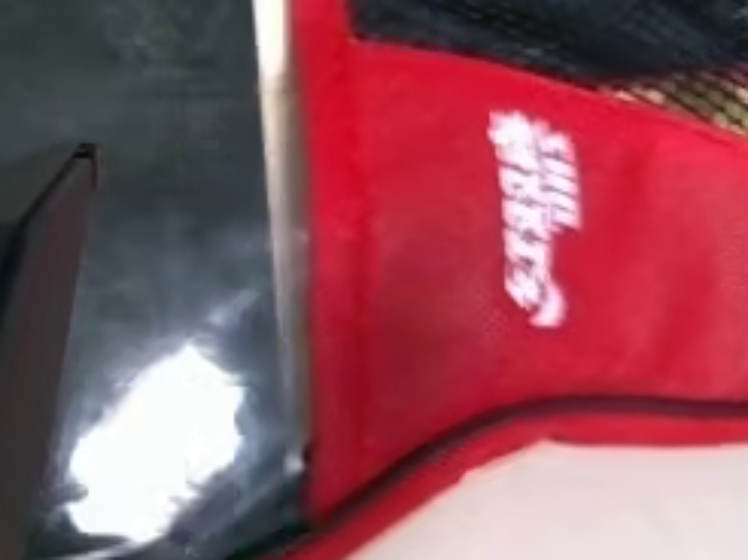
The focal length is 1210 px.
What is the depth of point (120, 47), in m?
0.23
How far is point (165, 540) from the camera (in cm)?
20.6
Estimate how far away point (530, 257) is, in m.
0.23
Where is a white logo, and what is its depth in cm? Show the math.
Position in the image: (530, 150)
Endpoints: (530, 119), (551, 328)
Span in the image = √((551 - 530)² + (328 - 119)²) = 210 px
Physical span ≈ 4.1 cm
Depth = focal length × physical span / span in the image = 1210 × 4.1 / 210 = 23.6 cm
